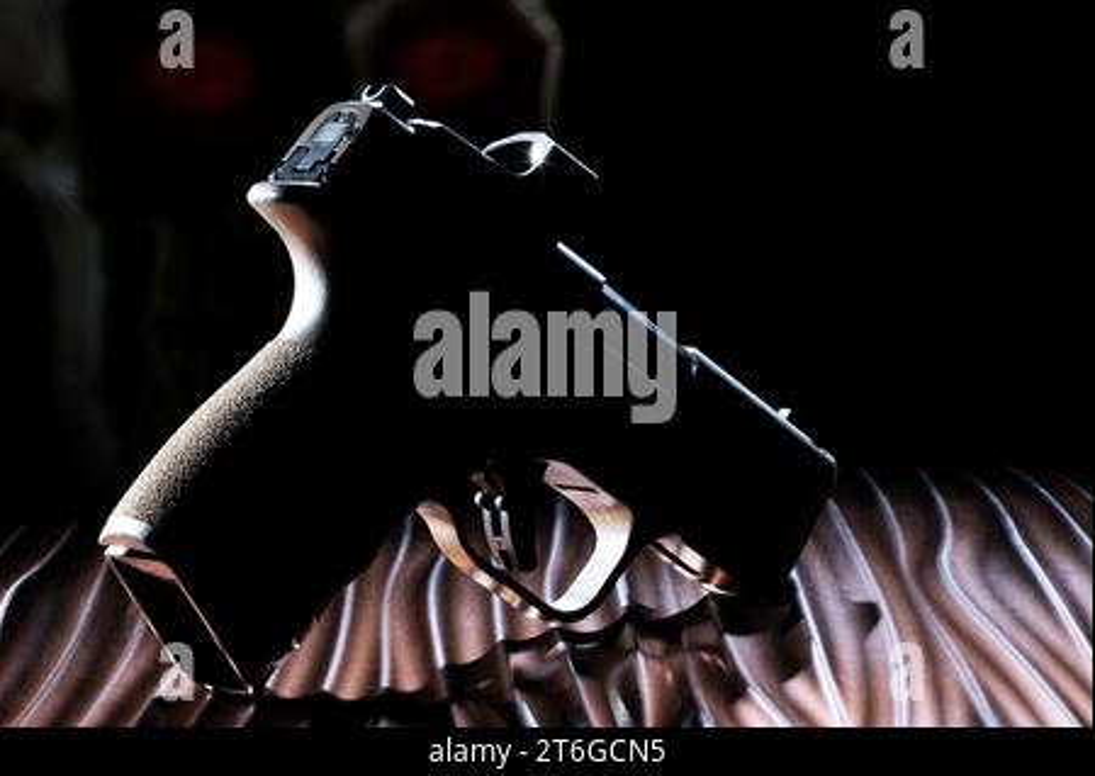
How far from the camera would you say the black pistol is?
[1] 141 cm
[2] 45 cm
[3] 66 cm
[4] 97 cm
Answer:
[2] 45 cm
